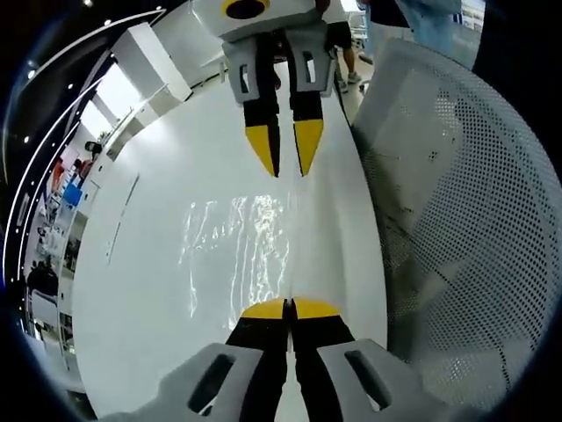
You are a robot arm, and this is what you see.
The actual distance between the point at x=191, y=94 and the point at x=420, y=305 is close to 4906 millimeters.
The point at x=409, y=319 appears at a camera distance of 127 millimeters.
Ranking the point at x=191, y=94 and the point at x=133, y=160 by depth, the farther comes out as the point at x=191, y=94.
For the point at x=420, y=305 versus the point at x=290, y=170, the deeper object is the point at x=290, y=170.
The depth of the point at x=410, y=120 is 149 millimeters.
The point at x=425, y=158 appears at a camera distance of 137 millimeters.
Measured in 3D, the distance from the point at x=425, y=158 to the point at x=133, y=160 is 870 millimeters.
